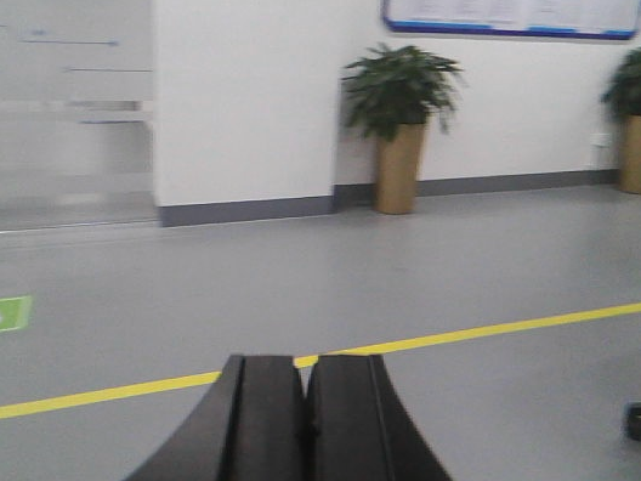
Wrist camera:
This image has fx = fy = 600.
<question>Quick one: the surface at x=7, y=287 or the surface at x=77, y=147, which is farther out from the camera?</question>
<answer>surface at x=77, y=147</answer>
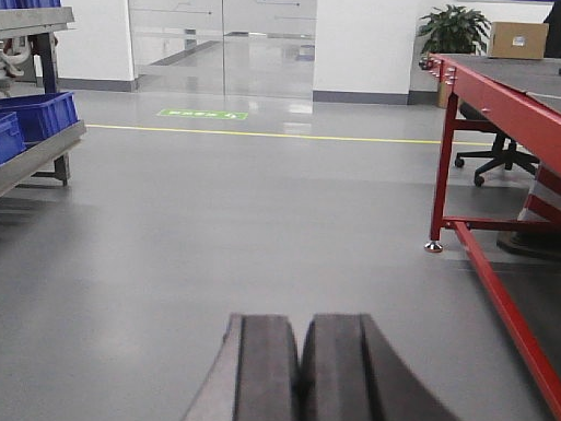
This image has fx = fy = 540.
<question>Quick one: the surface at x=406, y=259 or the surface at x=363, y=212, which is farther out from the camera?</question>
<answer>surface at x=363, y=212</answer>
